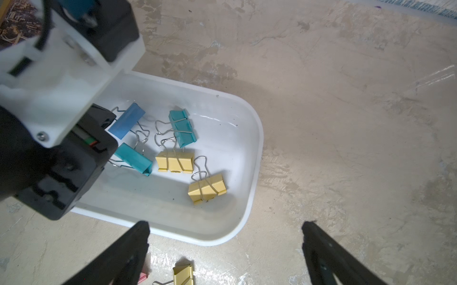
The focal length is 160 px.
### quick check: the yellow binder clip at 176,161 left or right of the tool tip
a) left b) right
a

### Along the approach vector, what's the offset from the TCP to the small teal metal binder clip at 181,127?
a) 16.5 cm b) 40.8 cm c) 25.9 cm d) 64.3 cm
a

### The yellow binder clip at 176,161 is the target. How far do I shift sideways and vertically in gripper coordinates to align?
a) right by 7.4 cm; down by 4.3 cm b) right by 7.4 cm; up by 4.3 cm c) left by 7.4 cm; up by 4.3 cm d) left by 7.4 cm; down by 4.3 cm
d

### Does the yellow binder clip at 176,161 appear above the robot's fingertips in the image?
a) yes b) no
a

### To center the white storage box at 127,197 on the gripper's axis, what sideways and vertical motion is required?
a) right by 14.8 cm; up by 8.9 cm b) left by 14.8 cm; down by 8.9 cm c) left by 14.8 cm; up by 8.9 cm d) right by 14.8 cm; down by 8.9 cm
b

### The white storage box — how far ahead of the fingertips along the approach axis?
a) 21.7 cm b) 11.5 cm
b

